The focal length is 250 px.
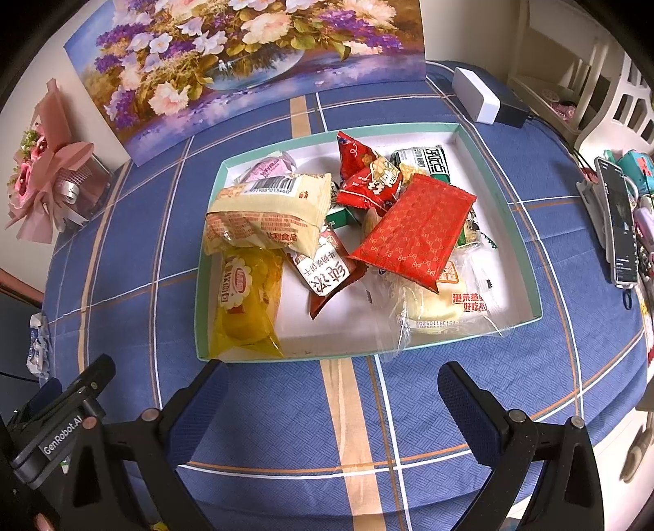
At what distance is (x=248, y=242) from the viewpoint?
0.542ft

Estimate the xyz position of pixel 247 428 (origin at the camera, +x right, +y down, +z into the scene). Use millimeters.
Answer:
(-75, 125, 191)

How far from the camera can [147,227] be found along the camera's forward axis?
0.967 ft

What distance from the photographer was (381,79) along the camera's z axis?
0.990ft

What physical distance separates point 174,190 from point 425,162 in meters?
0.340

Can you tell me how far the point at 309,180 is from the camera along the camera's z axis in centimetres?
15.3

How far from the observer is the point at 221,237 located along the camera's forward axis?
0.548 feet

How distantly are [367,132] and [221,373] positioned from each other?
0.879ft

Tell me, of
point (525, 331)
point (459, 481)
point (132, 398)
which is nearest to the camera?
point (459, 481)

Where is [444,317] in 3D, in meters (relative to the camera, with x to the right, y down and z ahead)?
(0.073, 0.019, 0.151)

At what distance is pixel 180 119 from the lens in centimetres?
31.4

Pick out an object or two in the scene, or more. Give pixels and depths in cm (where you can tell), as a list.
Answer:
- flower painting (245, 61)
- red patterned pack (413, 233): 15.6 cm
- brown biscuit pack (327, 274): 19.2 cm
- clear-wrapped cake (446, 306)
- phone (619, 221)
- white box (476, 96): 22.4 cm

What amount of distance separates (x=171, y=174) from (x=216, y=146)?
0.296ft

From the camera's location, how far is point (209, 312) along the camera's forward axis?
0.216m

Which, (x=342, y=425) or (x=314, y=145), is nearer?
(x=342, y=425)

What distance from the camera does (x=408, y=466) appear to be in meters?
0.159

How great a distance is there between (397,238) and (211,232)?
0.425ft

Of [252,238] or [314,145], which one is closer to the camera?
[252,238]
